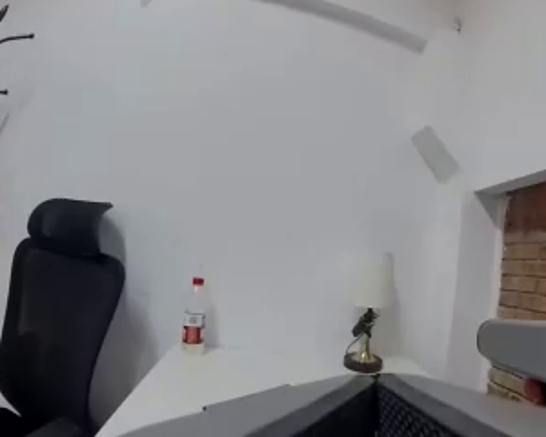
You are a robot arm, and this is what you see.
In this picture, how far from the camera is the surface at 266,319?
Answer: 93.4 cm
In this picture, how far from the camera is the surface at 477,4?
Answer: 92.2 cm
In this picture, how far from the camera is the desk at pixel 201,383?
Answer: 64.6 cm
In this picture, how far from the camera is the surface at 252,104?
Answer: 105.5 cm
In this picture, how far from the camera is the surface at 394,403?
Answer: 7.8 cm
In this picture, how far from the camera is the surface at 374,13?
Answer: 108.1 cm
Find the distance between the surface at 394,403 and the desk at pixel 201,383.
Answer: 69.8 cm
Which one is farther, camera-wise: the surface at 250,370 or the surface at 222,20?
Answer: The surface at 222,20
